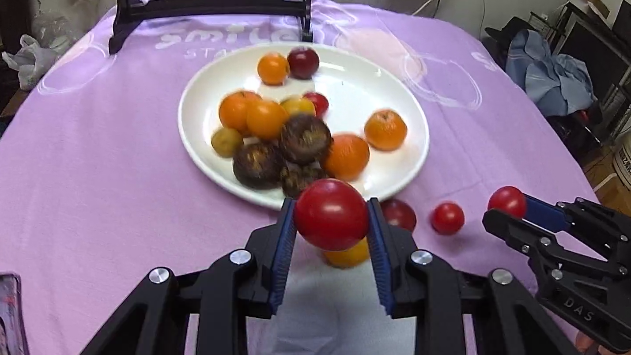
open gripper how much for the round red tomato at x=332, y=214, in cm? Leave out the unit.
3.2
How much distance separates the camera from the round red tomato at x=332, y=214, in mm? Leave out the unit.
104
